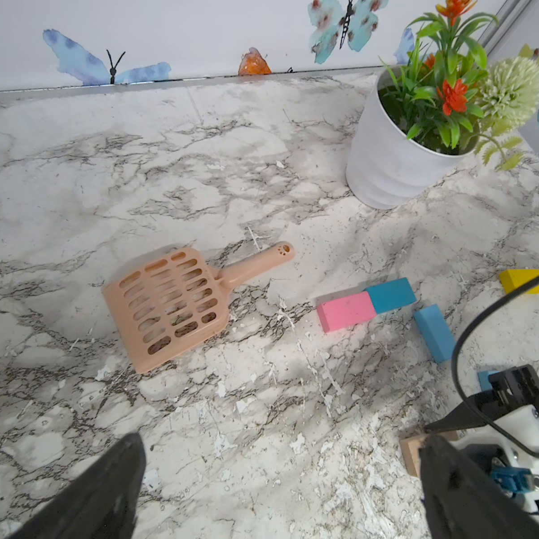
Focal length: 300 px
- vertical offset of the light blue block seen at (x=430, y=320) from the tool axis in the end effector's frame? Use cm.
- The gripper should go 11.4 cm down.
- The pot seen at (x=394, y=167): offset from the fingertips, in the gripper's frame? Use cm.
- Go 12.6 cm to the right, 3.7 cm up and 28.4 cm forward.
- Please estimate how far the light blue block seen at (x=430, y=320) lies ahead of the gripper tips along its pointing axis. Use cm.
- Roughly 22.6 cm.
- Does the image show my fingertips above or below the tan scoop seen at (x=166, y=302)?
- In the image, the fingertips are below the tan scoop seen at (x=166, y=302).
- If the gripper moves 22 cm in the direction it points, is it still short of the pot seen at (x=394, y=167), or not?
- yep
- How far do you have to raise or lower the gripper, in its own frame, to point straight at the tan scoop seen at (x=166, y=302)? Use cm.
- Move 5.7 cm down.
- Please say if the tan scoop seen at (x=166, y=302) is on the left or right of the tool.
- Easy: left.
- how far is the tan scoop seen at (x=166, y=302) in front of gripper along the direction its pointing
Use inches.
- 6.8 in forward.
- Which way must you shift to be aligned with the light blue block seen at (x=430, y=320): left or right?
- right
